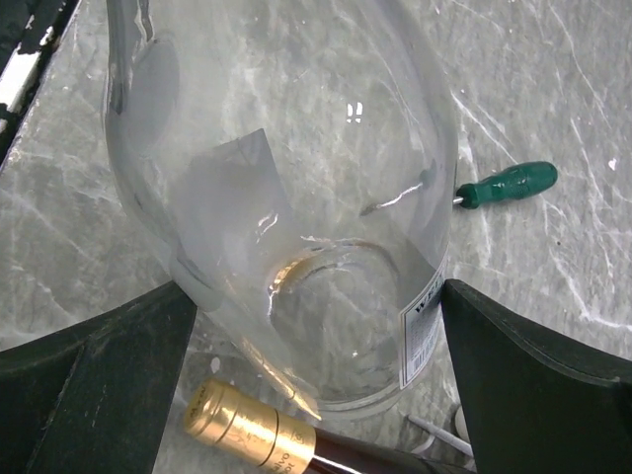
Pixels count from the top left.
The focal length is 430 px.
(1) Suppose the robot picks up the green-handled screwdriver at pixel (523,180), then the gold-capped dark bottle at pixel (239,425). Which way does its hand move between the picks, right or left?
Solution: left
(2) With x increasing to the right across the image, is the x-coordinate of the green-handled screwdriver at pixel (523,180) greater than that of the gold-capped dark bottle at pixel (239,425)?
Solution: yes
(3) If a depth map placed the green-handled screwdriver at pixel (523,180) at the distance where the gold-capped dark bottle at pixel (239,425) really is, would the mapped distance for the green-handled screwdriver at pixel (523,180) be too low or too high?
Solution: too low
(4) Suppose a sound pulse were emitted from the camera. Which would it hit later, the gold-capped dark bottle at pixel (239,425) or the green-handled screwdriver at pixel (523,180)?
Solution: the green-handled screwdriver
